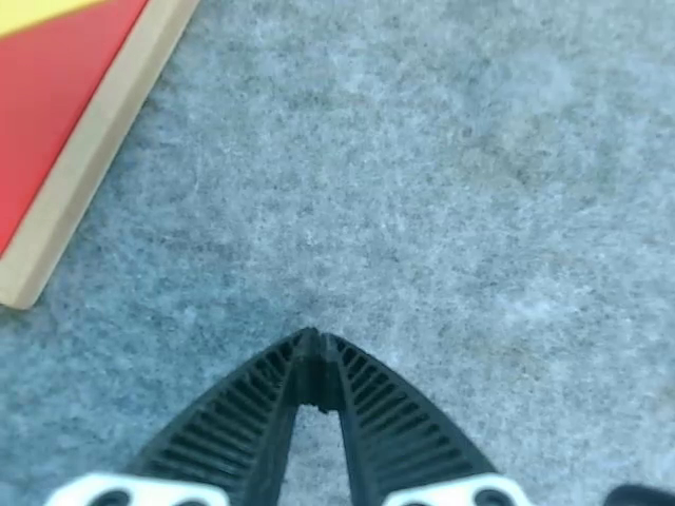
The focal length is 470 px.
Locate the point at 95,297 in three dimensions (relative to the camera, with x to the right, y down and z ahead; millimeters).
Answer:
(-75, 13, 143)

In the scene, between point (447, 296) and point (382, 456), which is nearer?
point (382, 456)

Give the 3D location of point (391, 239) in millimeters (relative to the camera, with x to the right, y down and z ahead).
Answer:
(14, -4, 145)

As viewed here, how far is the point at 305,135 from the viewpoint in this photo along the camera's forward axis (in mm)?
152

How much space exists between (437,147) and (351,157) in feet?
0.089

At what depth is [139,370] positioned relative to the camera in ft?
0.453

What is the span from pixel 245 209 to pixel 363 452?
0.282 feet

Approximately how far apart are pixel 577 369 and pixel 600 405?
0.011 metres

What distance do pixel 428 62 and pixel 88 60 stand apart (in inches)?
4.22

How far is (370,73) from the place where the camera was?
156mm

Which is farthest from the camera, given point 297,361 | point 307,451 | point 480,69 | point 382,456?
point 480,69

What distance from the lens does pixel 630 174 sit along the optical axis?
148 mm

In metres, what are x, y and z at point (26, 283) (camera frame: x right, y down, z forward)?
(-0.091, 0.008, 0.135)

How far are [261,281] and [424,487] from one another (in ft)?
0.265

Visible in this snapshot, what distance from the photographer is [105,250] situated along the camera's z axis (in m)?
0.145

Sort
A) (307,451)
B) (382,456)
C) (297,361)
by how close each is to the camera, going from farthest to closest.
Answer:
(307,451) → (297,361) → (382,456)

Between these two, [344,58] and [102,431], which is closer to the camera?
[102,431]

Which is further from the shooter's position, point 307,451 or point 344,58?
point 344,58

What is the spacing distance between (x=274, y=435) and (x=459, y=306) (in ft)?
0.231

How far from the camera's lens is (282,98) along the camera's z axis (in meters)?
0.154

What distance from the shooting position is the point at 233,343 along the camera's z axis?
139mm

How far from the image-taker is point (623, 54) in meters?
0.156

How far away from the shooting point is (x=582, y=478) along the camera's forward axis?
0.131 metres
